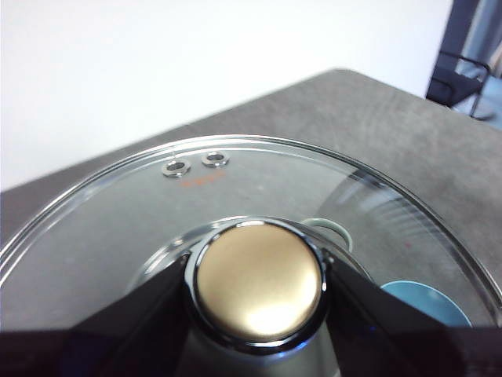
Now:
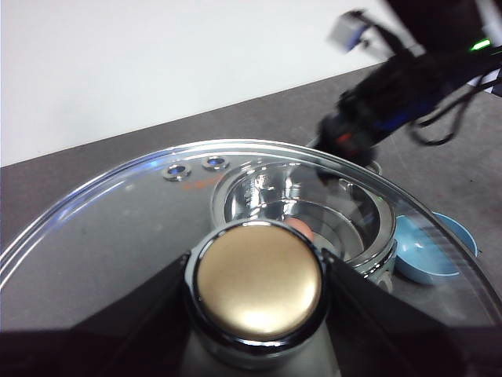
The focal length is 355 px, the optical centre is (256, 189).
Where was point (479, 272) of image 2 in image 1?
moved
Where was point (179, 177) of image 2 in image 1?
moved
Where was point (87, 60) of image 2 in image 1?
out of view
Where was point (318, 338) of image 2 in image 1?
moved
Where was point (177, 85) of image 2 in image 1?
[77, 120]
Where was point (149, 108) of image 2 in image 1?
[40, 153]
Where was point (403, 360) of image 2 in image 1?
on the gripper
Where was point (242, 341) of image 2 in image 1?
moved
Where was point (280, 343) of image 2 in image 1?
moved
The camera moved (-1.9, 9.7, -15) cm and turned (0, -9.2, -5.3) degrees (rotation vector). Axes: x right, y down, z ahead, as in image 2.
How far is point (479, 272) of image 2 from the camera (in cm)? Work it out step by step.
Match in image 1: it moved, so can't triangulate
Estimated depth ≈ 15.6 cm
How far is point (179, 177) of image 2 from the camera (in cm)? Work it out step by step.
Match in image 1: it moved, so can't triangulate
Estimated depth ≈ 21.1 cm
